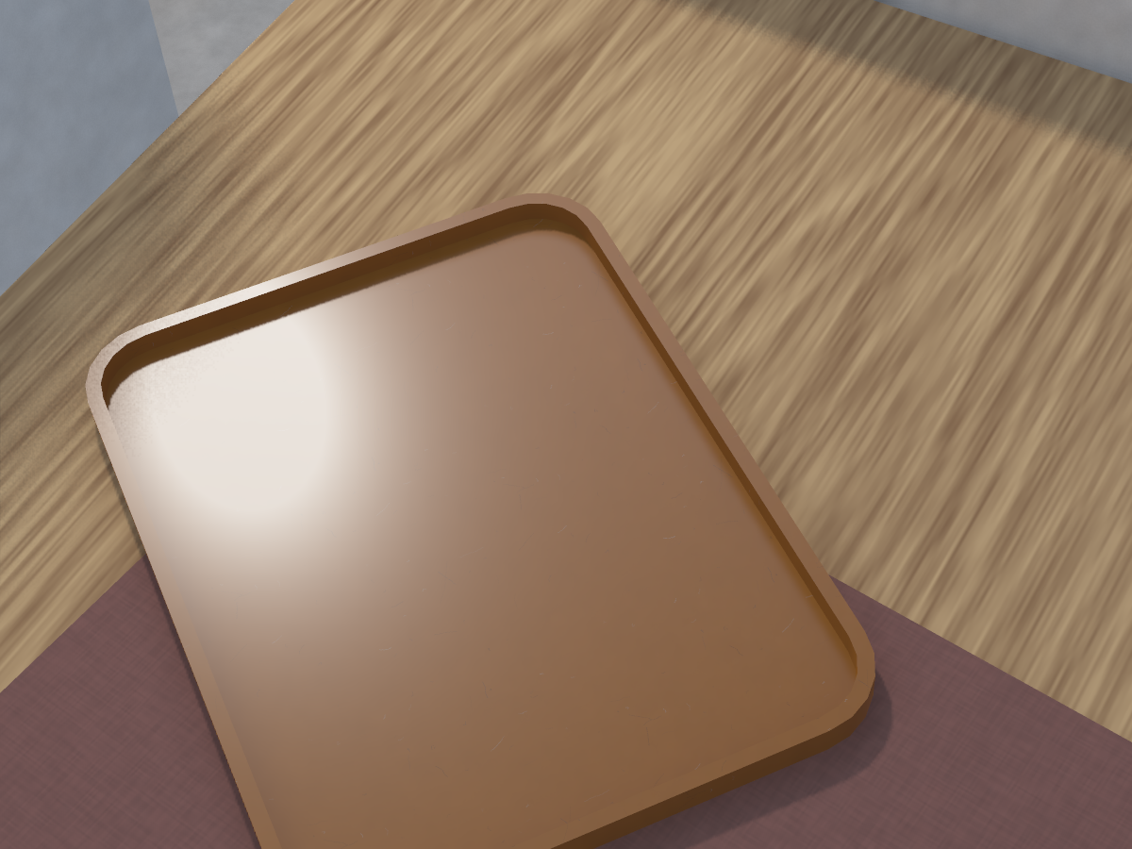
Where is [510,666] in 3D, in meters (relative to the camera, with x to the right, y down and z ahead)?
(-0.019, 0.081, 0.713)

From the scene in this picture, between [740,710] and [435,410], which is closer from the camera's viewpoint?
[740,710]

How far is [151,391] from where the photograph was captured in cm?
79.9

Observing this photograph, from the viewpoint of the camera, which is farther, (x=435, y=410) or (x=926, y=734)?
(x=435, y=410)

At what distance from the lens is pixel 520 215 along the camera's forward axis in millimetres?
843

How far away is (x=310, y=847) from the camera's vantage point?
0.67 meters

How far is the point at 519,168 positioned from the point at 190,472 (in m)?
0.20

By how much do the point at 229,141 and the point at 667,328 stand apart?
219mm

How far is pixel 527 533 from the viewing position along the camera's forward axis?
74.7 centimetres

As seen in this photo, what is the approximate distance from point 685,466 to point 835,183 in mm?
159

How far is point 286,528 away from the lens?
0.76 meters

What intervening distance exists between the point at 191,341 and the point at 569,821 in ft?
0.84

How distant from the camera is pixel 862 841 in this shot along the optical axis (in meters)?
0.67

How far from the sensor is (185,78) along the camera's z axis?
2.32 meters

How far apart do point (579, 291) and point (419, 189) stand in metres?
0.09

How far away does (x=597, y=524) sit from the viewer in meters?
0.75

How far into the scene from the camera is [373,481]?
30.15 inches

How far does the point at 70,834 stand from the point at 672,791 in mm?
194

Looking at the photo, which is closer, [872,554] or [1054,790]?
[1054,790]

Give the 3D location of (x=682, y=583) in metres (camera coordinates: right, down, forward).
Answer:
(0.040, 0.055, 0.730)

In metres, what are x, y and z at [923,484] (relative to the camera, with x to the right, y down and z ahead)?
(0.127, 0.021, 0.757)
